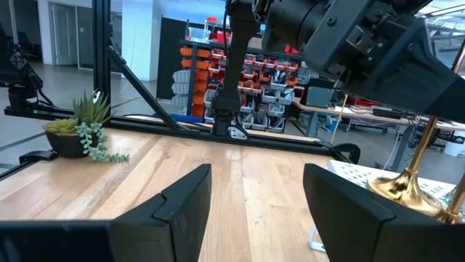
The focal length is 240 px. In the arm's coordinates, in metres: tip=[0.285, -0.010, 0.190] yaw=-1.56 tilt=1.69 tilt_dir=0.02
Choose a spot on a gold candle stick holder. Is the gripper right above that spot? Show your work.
Gold candle stick holder: at (399, 188)
Going straight down, the gripper lands: below the picture
Error right in the picture ≈ 0.174 m
Error up in the picture ≈ 0.124 m
Picture right, in the arm's axes = (cos(yaw), sin(yaw)) = (cos(-1.56), sin(-1.56)) = (0.011, -1.000)
Picture up, in the arm's axes = (-sin(yaw), cos(yaw)) = (1.000, 0.011)
Move = error right * picture right + error up * picture up = 0.174 * (0.011, -1.000) + 0.124 * (1.000, 0.011) = (0.126, -0.173) m
New position = tip + move = (0.285, -0.010) + (0.126, -0.173) = (0.411, -0.183) m
Length of the move = sqrt(0.126^2 + (-0.173)^2) = 0.214 m
Lined up (within 0.02 m)? 0.214 >= 0.02, so no
